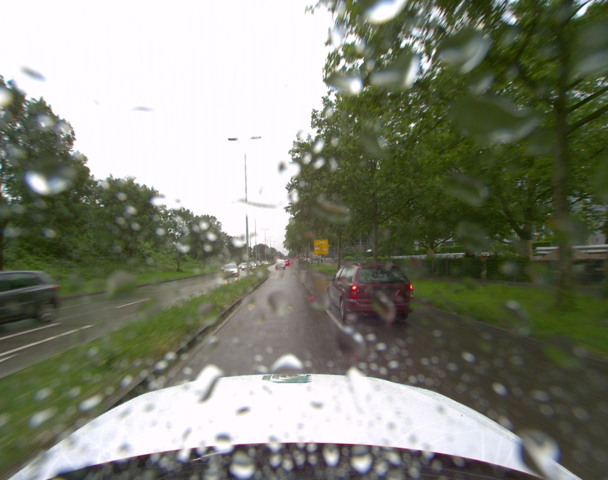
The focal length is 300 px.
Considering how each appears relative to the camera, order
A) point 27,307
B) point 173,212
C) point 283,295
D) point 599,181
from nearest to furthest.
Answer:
1. point 27,307
2. point 283,295
3. point 599,181
4. point 173,212

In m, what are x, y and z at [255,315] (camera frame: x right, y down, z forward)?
(-1.37, 2.10, 8.17)

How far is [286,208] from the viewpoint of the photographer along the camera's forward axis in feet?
116

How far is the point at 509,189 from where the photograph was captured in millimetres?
21131

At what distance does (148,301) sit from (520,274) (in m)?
20.4

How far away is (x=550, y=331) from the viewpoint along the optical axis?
18.0 feet

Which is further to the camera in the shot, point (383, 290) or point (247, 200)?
point (247, 200)

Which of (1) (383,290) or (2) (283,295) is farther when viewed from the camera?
(2) (283,295)

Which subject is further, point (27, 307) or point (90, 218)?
point (90, 218)

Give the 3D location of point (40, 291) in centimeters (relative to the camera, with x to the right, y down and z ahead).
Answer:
(-767, 147, 808)

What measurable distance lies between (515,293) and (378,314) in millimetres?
7397

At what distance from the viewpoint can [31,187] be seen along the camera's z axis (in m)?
14.3

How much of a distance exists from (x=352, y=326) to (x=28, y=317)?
871 cm

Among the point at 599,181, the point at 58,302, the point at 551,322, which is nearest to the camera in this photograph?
the point at 551,322

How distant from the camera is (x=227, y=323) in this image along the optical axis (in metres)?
7.18

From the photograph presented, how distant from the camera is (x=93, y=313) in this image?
9.41 meters

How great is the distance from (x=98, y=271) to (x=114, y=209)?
7407 millimetres

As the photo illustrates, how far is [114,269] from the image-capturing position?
3310 centimetres

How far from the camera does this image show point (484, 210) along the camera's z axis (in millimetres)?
21235

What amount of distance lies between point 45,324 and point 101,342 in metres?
6.06

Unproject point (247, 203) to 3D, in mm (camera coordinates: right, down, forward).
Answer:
(-4102, -2532, 21116)

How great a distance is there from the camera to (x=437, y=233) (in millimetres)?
36470

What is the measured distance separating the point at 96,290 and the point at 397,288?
20.7 meters
